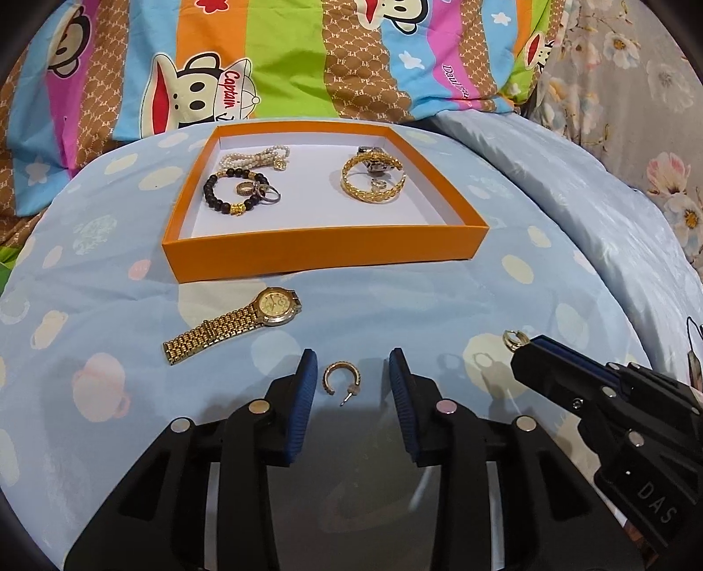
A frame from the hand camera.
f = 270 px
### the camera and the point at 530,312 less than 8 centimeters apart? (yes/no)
No.

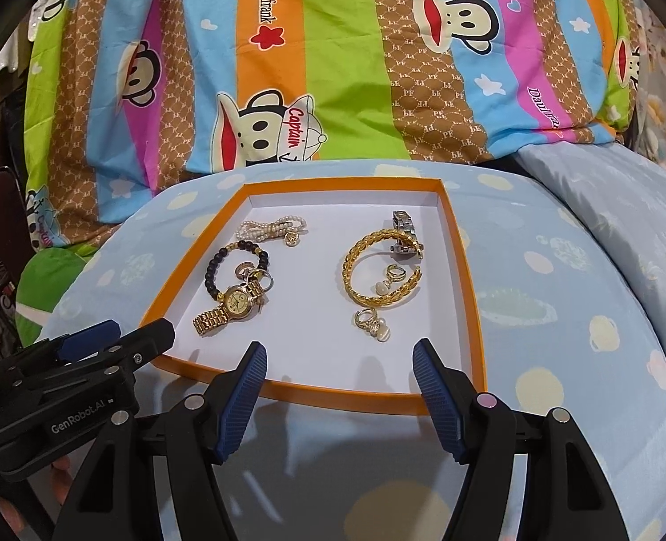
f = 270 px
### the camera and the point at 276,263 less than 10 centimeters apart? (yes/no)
No.

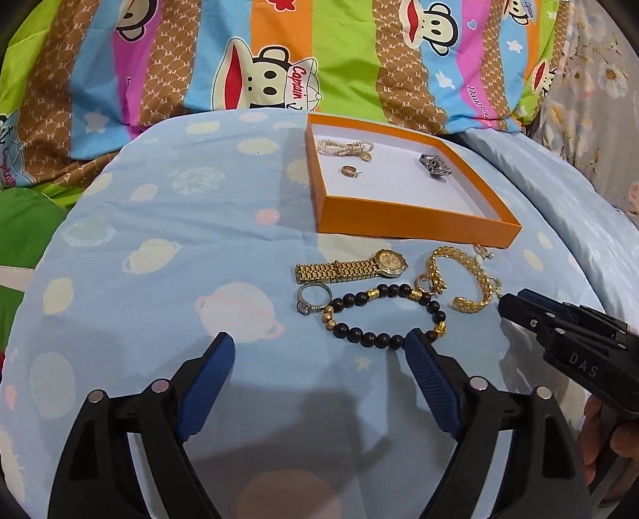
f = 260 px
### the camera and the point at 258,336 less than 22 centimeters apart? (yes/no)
Yes.

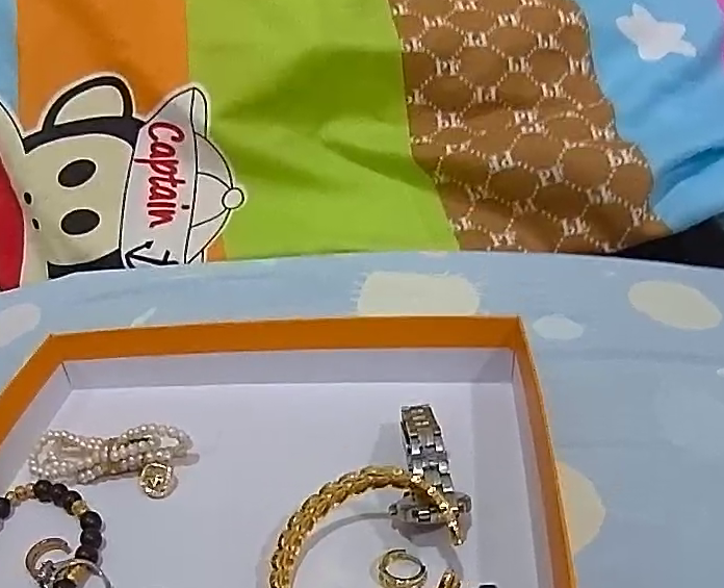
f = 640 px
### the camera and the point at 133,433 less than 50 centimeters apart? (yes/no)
Yes.

